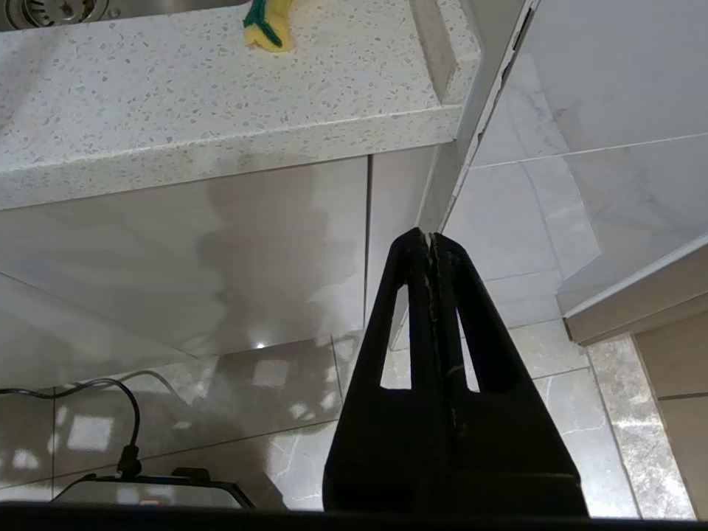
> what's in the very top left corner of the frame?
part of a metal sink
> From the camera, how far is the surface at column 590, row 417 in millimeters? Leave out the unit.
957
> How far does the camera sit from the surface at column 549, row 341 in millimeters? Leave out the unit.
1011
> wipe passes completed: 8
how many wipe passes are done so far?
8 wipe passes are done so far.
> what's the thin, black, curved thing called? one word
cable
> Relative to the camera, is the surface at column 34, row 445 nearer than the countertop at column 166, row 96? Answer yes or no.
No.
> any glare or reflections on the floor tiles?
yes, several bright reflections
